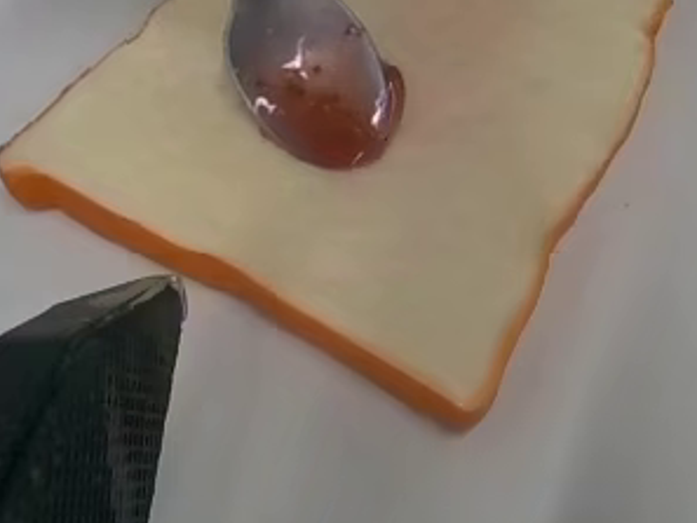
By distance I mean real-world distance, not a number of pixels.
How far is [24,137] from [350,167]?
67 millimetres

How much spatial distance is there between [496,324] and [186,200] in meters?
0.07

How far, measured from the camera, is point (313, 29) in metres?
0.18

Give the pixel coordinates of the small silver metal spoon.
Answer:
(266, 5)

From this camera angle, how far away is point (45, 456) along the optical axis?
0.07 m

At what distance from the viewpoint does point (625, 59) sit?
20.2 centimetres

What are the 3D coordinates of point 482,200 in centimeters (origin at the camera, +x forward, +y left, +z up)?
(18.5, -2.7, 1.2)

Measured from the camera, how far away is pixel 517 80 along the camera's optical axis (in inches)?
7.89

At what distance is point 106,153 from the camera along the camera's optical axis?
0.632 feet

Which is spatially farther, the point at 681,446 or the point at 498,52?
the point at 498,52

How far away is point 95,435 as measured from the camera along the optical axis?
80 millimetres

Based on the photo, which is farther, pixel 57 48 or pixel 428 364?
pixel 57 48

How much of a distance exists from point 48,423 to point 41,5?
0.17 metres

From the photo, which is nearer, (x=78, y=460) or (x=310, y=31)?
(x=78, y=460)

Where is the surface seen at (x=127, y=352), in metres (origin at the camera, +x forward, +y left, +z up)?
(0.090, 0.021, -0.009)

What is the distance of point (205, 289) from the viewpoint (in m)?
0.18

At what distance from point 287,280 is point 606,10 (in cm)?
10.0

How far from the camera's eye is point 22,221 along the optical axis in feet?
0.63
